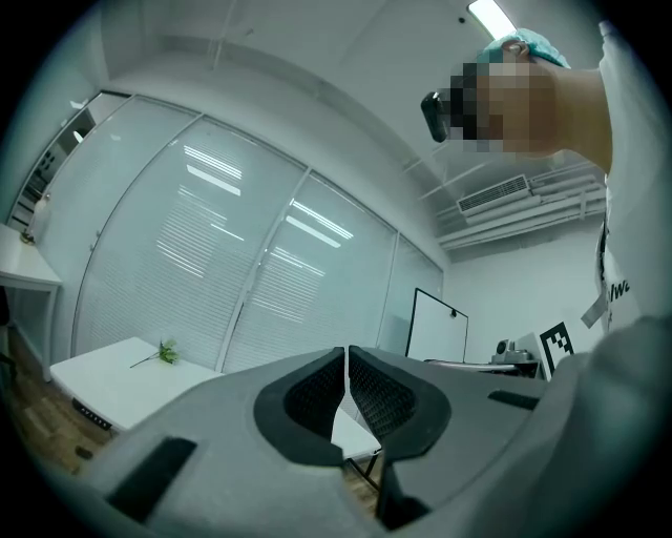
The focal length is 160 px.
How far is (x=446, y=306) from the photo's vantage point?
4.682 feet

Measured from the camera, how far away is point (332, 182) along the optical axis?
1.28 metres

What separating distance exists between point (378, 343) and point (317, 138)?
1.99 m

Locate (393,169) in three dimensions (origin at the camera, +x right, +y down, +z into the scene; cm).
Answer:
(71.5, -129.0, 180.7)

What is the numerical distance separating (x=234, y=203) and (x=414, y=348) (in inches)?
65.28

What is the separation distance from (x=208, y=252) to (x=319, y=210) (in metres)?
0.83

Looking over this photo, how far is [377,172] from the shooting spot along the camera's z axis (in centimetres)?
162.4

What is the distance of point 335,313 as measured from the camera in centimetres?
113.2

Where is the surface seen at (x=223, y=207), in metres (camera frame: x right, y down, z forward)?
(-0.727, -0.387, 0.837)

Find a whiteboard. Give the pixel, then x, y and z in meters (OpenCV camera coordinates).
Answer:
(436, 327), at (0.907, 0.544, 1.283)

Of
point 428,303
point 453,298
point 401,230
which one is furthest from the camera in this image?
point 453,298

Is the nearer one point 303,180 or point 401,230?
point 303,180

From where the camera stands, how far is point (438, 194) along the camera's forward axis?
205.7cm

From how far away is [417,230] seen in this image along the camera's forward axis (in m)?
1.84

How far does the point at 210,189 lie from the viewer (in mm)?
799

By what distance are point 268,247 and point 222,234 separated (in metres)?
0.30

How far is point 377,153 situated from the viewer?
1701 mm

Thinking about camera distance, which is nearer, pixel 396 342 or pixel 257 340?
pixel 257 340
